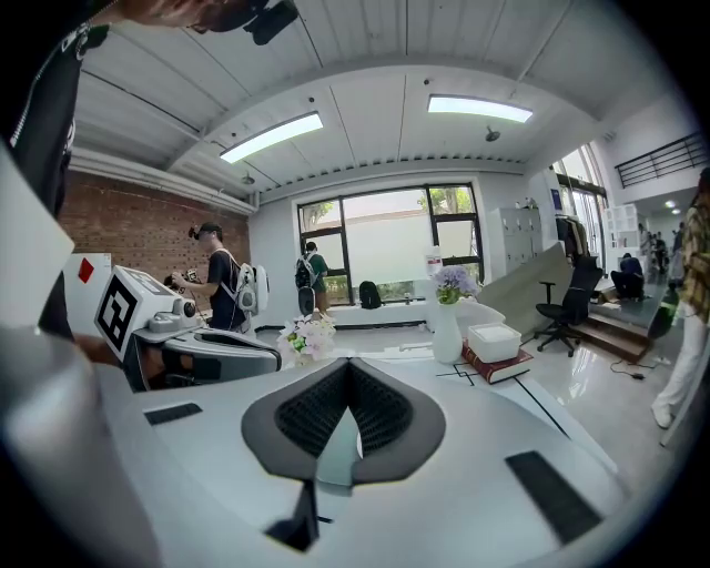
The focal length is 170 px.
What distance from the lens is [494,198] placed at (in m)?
2.330

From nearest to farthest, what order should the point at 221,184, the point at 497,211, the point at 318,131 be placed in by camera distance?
1. the point at 318,131
2. the point at 497,211
3. the point at 221,184

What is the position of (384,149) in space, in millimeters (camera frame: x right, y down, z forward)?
(491, -1981, 2189)

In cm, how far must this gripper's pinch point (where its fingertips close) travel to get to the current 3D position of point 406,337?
257.5

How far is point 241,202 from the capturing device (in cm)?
264.6

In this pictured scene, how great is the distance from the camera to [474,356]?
16.44 inches

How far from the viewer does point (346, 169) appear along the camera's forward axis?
8.897 feet

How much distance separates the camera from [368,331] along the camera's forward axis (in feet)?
9.336

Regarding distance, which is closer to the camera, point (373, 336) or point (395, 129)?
point (395, 129)

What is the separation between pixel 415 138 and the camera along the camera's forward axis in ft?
6.256

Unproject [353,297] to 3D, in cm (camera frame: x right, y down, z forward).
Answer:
(1.5, 39.5, 325.0)

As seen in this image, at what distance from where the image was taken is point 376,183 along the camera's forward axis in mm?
2769

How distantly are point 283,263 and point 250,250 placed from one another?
93.8 centimetres

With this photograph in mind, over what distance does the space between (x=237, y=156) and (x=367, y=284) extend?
2.608m

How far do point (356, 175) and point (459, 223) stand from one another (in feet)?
6.945

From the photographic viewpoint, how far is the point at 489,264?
97.30 inches

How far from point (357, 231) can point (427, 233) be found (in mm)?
1326

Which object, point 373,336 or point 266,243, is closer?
point 373,336

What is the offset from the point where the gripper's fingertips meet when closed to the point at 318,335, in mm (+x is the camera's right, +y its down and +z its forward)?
(-98, 129, 396)

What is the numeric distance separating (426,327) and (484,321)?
2028mm

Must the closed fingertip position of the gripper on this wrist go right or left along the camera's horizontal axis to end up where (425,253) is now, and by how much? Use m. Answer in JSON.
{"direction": "right", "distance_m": 1.122}

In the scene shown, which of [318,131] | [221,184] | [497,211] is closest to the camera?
[318,131]

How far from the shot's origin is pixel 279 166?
2331mm

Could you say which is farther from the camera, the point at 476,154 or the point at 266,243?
the point at 266,243

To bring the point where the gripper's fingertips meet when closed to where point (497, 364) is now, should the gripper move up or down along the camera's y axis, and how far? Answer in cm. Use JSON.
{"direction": "down", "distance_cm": 18.6}

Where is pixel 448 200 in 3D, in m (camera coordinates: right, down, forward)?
(1.843, -1.485, 2.787)

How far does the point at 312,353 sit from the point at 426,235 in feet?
9.986
